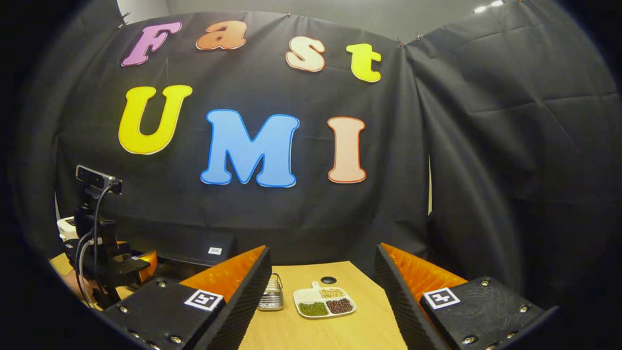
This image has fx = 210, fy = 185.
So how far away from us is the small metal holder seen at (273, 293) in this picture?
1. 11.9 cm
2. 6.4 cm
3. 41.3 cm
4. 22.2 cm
3
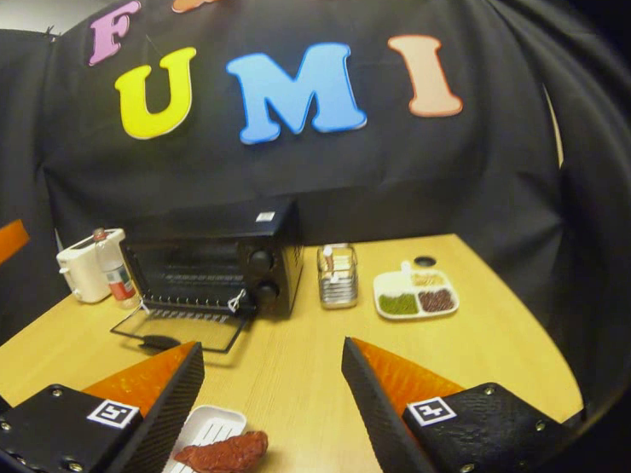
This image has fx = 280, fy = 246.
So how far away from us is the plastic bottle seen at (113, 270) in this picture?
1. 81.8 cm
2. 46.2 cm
2
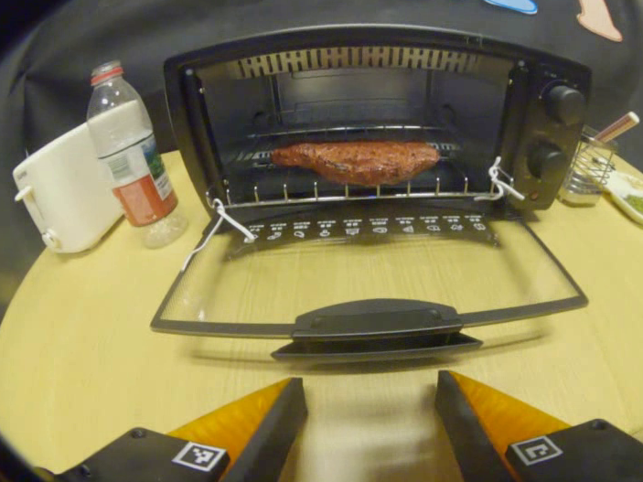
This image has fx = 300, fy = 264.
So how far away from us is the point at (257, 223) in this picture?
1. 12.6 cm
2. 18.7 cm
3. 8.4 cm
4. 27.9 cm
4
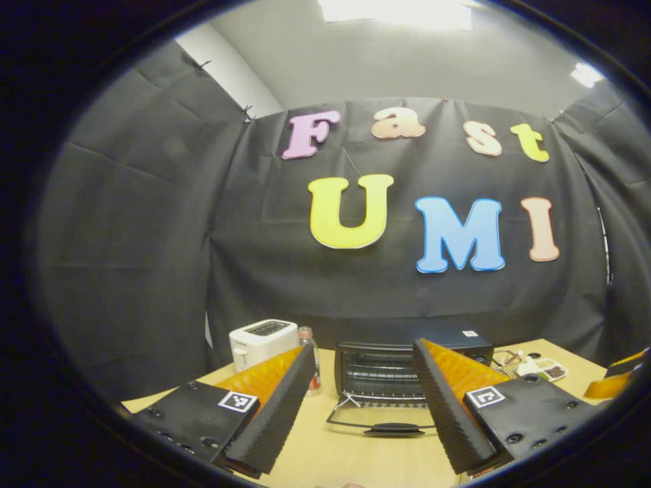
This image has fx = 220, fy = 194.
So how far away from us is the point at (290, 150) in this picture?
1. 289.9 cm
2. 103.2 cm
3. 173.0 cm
2
